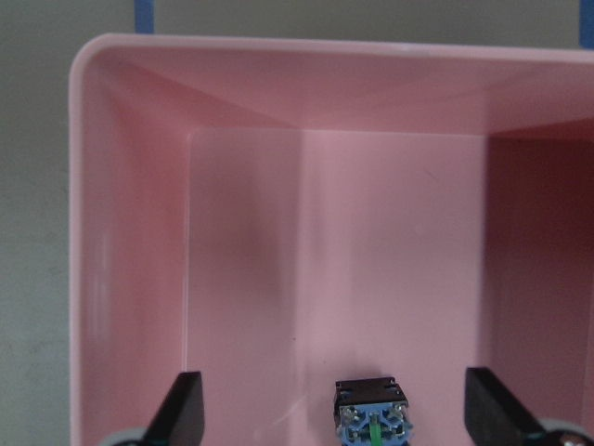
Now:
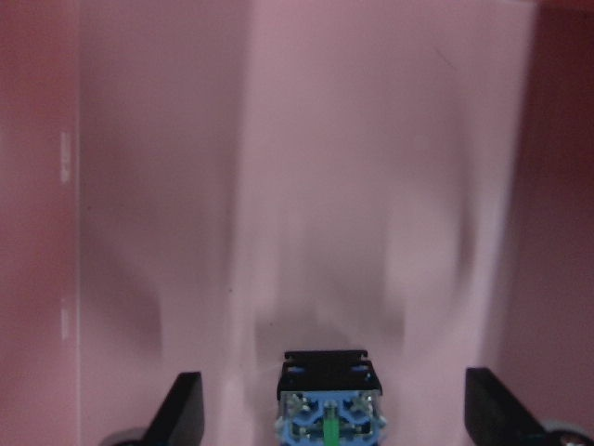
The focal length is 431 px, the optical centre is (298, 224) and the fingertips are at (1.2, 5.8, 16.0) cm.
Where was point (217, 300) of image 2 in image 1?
[285, 346]
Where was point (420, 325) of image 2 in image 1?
[431, 357]
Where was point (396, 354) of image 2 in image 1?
[415, 378]
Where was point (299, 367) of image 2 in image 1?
[347, 391]
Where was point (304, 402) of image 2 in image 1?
[355, 414]
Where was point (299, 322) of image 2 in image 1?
[344, 359]
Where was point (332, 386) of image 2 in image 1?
[374, 400]
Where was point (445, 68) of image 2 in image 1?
[432, 180]
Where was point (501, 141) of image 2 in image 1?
[474, 225]
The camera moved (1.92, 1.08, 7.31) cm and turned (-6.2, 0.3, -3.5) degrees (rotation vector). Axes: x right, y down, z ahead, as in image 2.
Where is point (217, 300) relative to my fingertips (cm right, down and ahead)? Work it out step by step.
In image 1: (285, 346)
Lens distortion: small
Without the rotation = (285, 346) rotated by (6.2, -0.3, 3.5) degrees = (277, 296)
Parallax in x = 277 − 217 = 60 px
Pixels from centre = 277 − 298 = -21 px
Depth = (focal length × move right − pixels from centre × move ahead) / parallax = (431 × 1.92 − (-21) × 7.31) / 60 = (827.52 − (-153.51)) / 60 = 981.03 / 60 = 16.4 cm
Right of the camera = (x − centre x) × depth / focal length = (217 − 298) × 16.4 / 431 = -3.1 cm
Down from the camera = (y − centre y) × depth / focal length = (300 − 224) × 16.4 / 431 = 2.9 cm
Offset = (right, down, depth) − fingertips = (-3.1, 2.9, 16.4) − (1.2, 5.8, 16.0) = (-4.3, -2.9, 0.4) cm
Between the fingers? no
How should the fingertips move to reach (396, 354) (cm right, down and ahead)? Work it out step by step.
In image 1: (415, 378)
Lens distortion: small
Without the rotation = (415, 378) rotated by (6.2, -0.3, 3.5) degrees = (401, 333)
Parallax in y = 333 − 354 = -21 px
Pixels from centre = 333 − 224 = 109 px
Depth = (focal length × move down − pixels from centre × move ahead) / parallax = (431 × 1.08 − 109 × 7.31) / (-21) = (465.48 − 796.79) / (-21) = -331.31 / (-21) = 15.8 cm
Right of the camera = (x − centre x) × depth / focal length = (396 − 298) × 15.8 / 431 = 3.6 cm
Down from the camera = (y − centre y) × depth / focal length = (354 − 224) × 15.8 / 431 = 4.8 cm
Offset = (right, down, depth) − fingertips = (3.6, 4.8, 15.8) − (1.2, 5.8, 16.0) = (2.4, -1.0, -0.2) cm
Between the fingers? maybe
